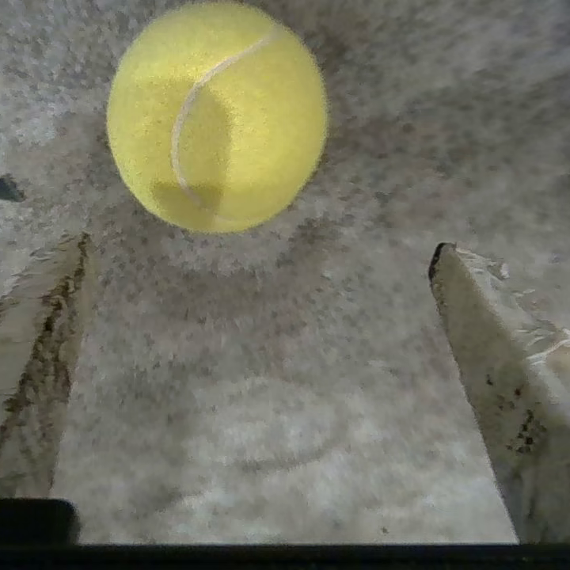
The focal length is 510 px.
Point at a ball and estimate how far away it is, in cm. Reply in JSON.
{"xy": [217, 118], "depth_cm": 13.2}
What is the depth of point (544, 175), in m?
0.189
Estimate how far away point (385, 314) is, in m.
0.225
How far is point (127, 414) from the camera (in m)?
0.267
